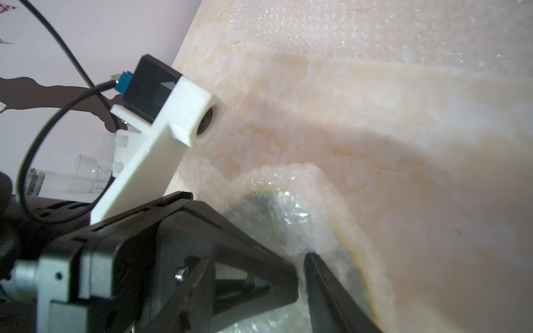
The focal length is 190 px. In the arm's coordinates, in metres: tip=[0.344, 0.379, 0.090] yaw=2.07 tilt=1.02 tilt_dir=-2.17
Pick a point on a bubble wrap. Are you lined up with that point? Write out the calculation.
Bubble wrap: pixel (472, 35)
Spot straight below the gripper: (271, 266)
Gap right in the image ~ 0.126 m
Gap up in the image ~ 0.131 m
Image right, in the arm's axes = (cos(yaw), sin(yaw)) = (cos(2.07), sin(2.07)) = (-0.479, 0.878)
Image up, in the arm's axes = (-sin(yaw), cos(yaw)) = (-0.878, -0.479)
Move = gap right * image right + gap up * image up = 0.126 * (-0.479, 0.878) + 0.131 * (-0.878, -0.479) = (-0.175, 0.048) m
Goal = tip + move = (0.344, 0.379) + (-0.175, 0.048) = (0.169, 0.427) m
Distance to move = sqrt((-0.175)**2 + 0.048**2) = 0.181 m
Lined up (within 0.02 m)? 0.181 >= 0.02, so no
